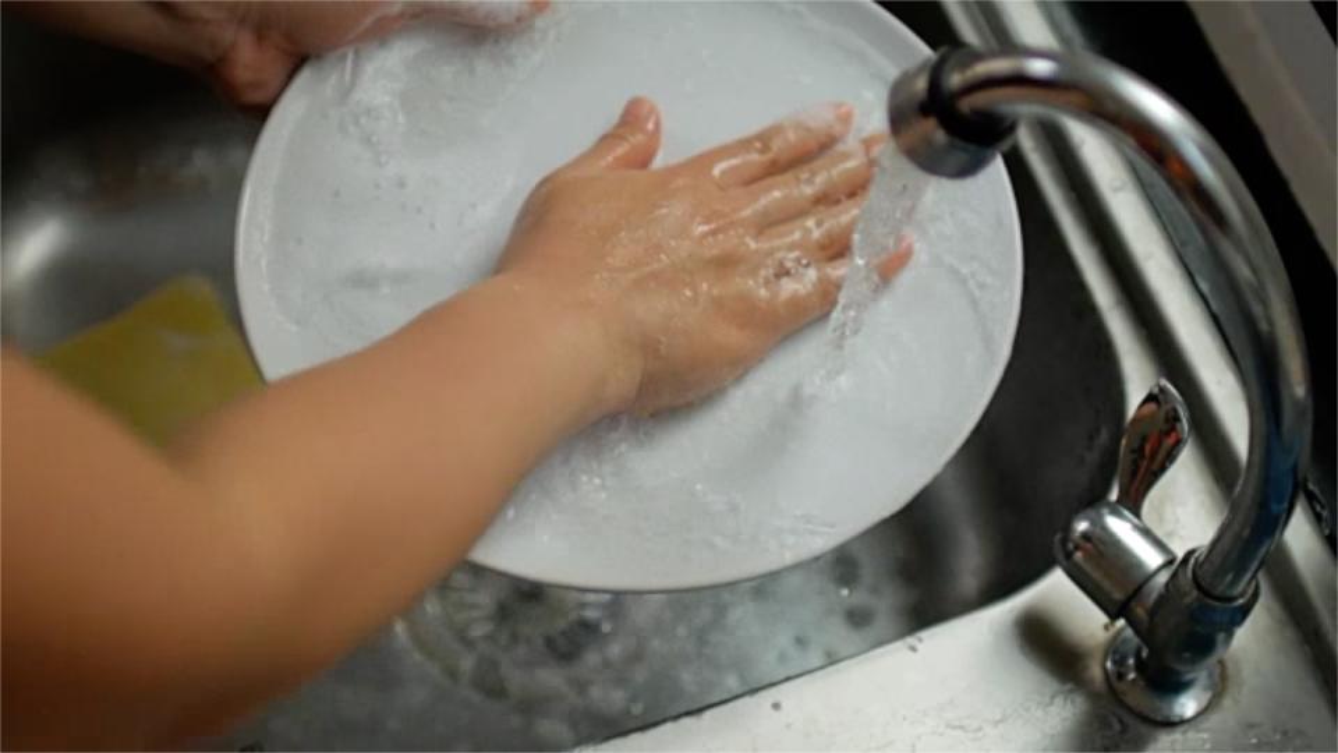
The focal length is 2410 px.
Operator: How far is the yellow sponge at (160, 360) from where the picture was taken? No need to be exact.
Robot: Roughly 1.13 m.
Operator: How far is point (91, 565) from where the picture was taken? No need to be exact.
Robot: Roughly 0.67 m.
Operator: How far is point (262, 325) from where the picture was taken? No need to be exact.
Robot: Roughly 0.89 m.
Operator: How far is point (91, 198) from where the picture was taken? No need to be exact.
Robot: Roughly 1.18 m.
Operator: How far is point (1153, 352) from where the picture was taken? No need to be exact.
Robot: Roughly 0.99 m.
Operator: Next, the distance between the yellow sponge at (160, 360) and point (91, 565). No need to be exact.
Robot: That's roughly 0.46 m.
